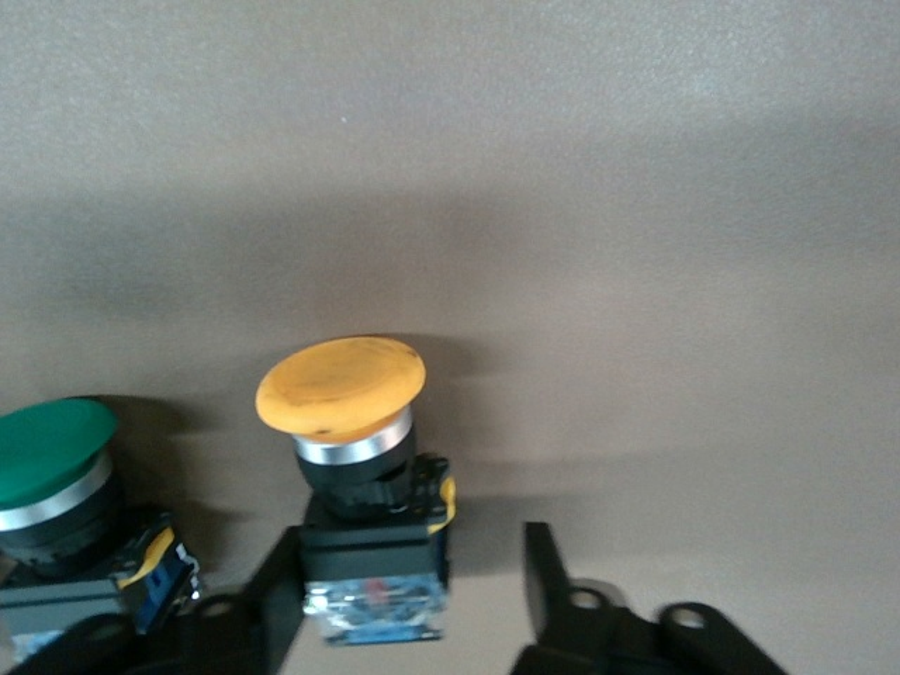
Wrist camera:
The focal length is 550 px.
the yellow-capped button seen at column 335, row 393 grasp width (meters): 0.036
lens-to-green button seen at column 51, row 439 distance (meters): 0.133
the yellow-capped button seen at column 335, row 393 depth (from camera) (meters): 0.119
